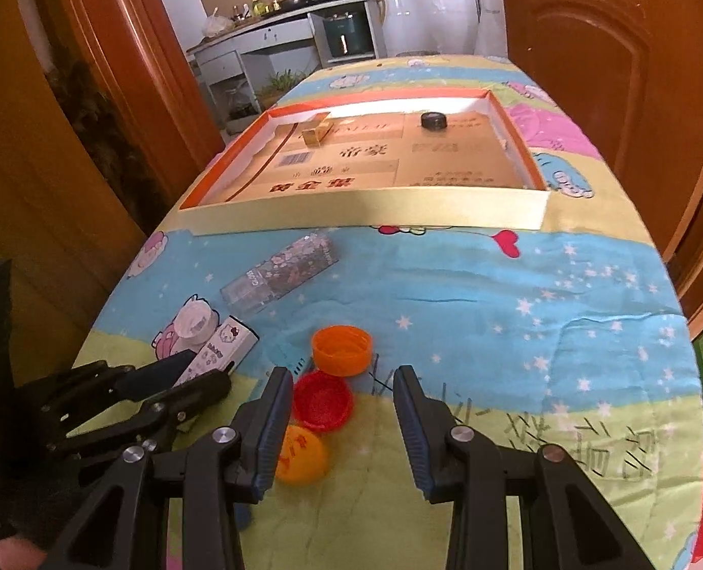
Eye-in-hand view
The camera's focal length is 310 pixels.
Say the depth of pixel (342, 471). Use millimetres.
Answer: Estimated at 126 millimetres.
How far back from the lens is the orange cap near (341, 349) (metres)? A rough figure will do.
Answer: That's 0.15 metres.
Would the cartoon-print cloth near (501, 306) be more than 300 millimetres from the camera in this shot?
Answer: no
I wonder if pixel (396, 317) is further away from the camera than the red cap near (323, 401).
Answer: yes
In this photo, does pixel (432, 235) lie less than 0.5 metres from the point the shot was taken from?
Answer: yes
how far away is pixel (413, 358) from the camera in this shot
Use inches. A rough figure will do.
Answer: 6 inches, roughly.
